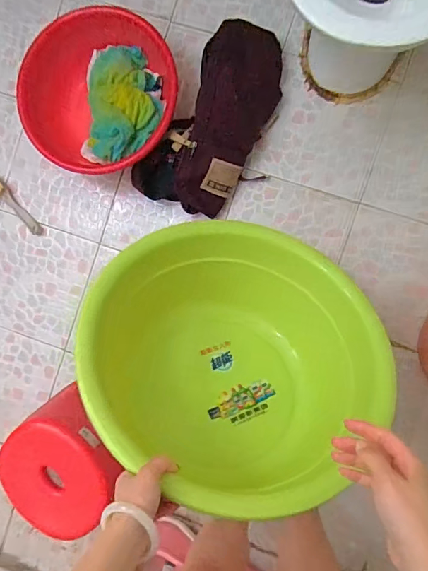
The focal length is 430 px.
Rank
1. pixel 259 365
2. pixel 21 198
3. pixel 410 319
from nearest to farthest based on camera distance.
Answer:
pixel 259 365 < pixel 410 319 < pixel 21 198

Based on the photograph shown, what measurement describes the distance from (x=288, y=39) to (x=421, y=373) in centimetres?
85.3

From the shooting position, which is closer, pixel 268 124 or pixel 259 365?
pixel 259 365

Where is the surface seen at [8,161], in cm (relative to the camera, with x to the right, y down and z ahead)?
(-53.9, -32.5, 112.0)

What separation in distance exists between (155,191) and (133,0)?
48.6cm

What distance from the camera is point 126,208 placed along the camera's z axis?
1.108 m

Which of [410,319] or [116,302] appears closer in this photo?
[116,302]

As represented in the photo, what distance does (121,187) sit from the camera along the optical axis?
110.8 cm

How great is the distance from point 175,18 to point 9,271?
775 millimetres

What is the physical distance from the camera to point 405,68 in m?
0.970

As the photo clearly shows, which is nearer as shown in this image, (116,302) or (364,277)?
(116,302)

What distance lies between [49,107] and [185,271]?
22.80 inches

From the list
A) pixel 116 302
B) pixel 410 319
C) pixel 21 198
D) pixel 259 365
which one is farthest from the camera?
pixel 21 198

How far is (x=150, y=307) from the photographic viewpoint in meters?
0.780

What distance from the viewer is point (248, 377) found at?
0.835m

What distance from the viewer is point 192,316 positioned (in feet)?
2.697

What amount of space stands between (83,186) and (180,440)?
69.4 centimetres

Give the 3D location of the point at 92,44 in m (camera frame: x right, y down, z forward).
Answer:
(-0.289, -0.573, 1.013)

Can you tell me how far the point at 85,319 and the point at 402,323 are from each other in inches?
29.63

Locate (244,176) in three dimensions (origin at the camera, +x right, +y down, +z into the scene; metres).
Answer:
(0.075, -0.267, 1.045)

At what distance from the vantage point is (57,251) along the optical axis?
3.685ft

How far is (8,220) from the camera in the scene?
1.134 m

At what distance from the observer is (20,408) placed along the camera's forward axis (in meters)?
1.118
